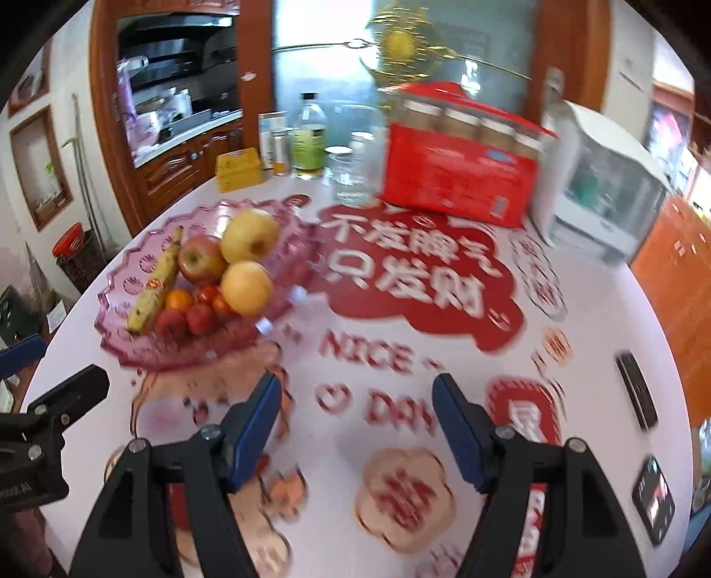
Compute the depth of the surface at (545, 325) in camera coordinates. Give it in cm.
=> 30.2 centimeters
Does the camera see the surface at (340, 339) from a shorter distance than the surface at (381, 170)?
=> yes
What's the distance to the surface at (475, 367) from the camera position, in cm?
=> 26.0 centimeters
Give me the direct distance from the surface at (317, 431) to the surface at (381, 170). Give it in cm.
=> 42.8 centimeters
